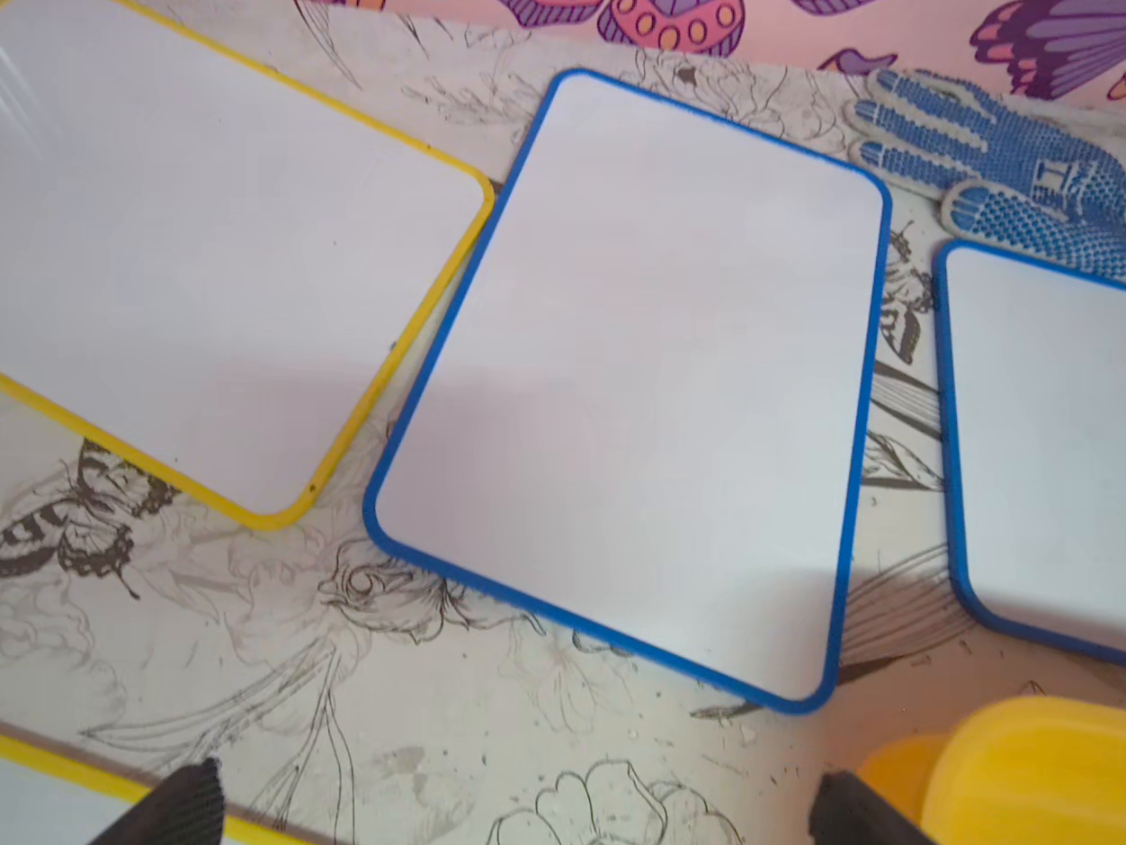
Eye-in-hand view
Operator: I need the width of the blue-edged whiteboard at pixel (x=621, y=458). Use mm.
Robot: 212mm.
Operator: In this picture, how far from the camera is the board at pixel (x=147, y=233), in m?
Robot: 0.296m.
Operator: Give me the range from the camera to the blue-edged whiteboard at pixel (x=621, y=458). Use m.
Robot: 0.281m.
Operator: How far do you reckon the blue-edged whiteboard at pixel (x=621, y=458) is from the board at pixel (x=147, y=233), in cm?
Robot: 25.1cm.
